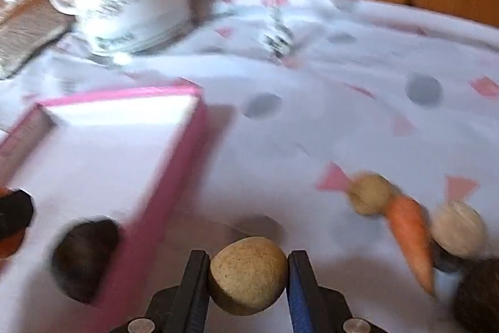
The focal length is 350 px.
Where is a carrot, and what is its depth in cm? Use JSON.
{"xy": [412, 236], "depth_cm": 16.8}
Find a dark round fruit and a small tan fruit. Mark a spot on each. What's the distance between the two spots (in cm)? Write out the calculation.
Dark round fruit: at (84, 253), depth ≈ 16.5 cm
Small tan fruit: at (248, 275), depth ≈ 10.4 cm
Difference across the image ≈ 8.5 cm
Depth difference = 16.5 - 10.4 = 6.1 cm
Total distance = √(difference across the image² + depth difference²) = √(8.5² + 6.1²) = 10.5 cm
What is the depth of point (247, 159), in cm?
23.5
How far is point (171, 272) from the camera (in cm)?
18.1
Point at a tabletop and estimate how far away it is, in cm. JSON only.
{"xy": [483, 122], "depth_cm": 23.3}
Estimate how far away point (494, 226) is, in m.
0.175
